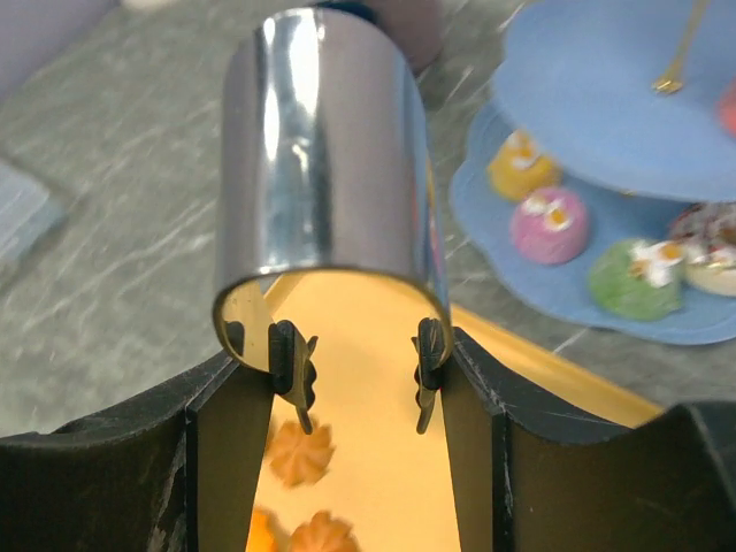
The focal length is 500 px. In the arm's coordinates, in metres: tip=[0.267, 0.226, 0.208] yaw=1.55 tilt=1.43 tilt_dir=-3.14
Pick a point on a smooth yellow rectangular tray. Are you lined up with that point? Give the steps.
Smooth yellow rectangular tray: at (385, 485)
Spot straight below the gripper: (360, 336)
Gap right in the image ~ -0.030 m (as if seen from straight overhead; perspective puts the point's pixel right of the landing spot)
Gap up in the image ~ -0.011 m
Image right, in the arm's axes = (cos(yaw), sin(yaw)) = (cos(1.55), sin(1.55)) = (0.021, 1.000)
Image up, in the arm's axes = (-sin(yaw), cos(yaw)) = (-1.000, 0.021)
Move = gap right * image right + gap up * image up = -0.030 * (0.021, 1.000) + (-0.011) * (-1.000, 0.021) = (0.010, -0.030) m
Target = tip + move = (0.267, 0.226) + (0.010, -0.030) = (0.277, 0.196) m
Length of the move = sqrt(0.010**2 + (-0.030)**2) = 0.032 m
Lined up (within 0.02 m)? 0.032 >= 0.02, so no
